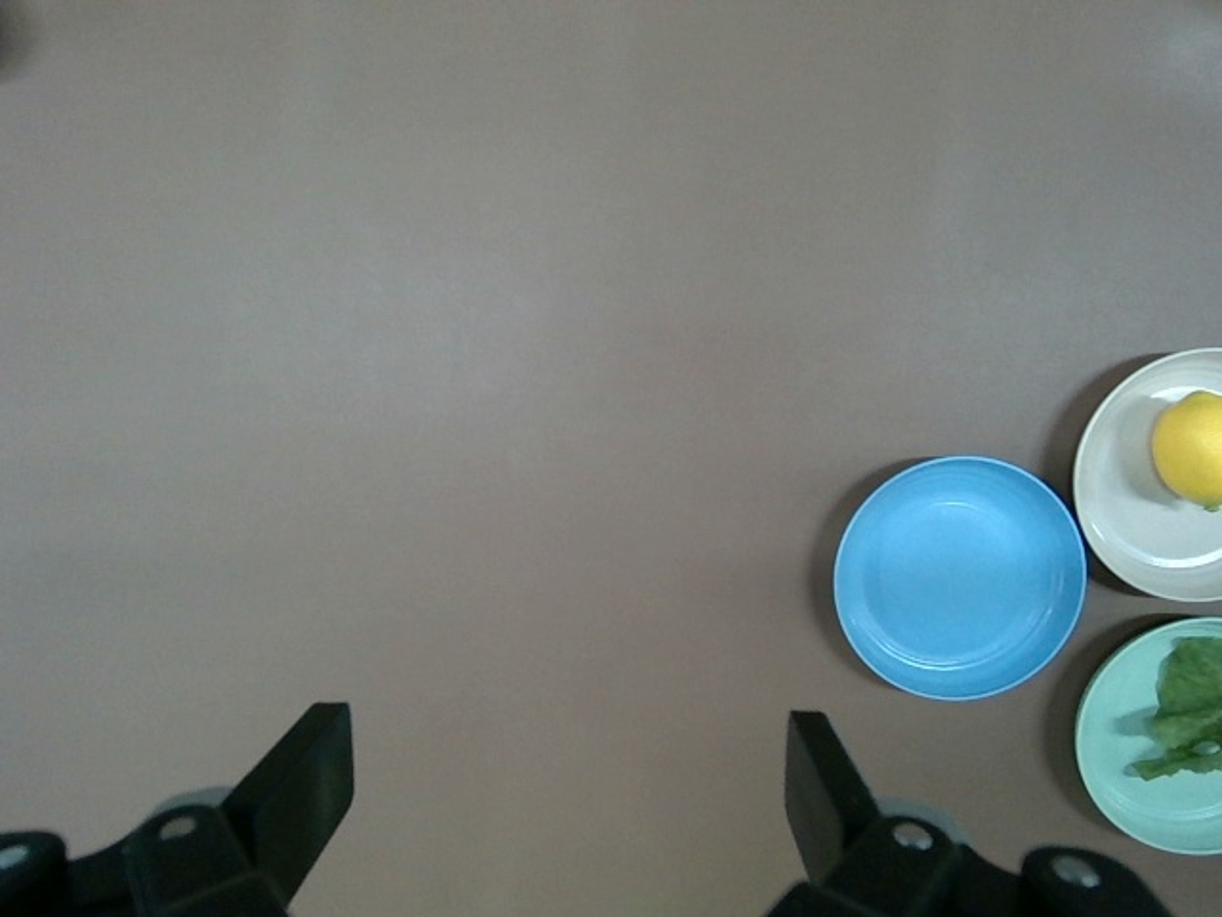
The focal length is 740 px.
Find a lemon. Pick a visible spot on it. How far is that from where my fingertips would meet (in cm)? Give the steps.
Where the fingertips would meet: pixel (570, 746), depth ≈ 16.4 cm
Lemon: pixel (1190, 447), depth ≈ 53.5 cm
Forward = object depth - fingertip depth = 53.5 - 16.4 = 37.1 cm
Right of the fingertips ≈ 42.9 cm
Down from the fingertips ≈ -7.6 cm
Total distance = sqrt(forward^2 + right^2 + down^2) = sqrt(37.1^2 + 42.9^2 + (-7.6)^2) = 57.2 cm
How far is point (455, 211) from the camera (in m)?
0.60
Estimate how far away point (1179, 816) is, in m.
0.58
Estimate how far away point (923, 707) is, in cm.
60.6
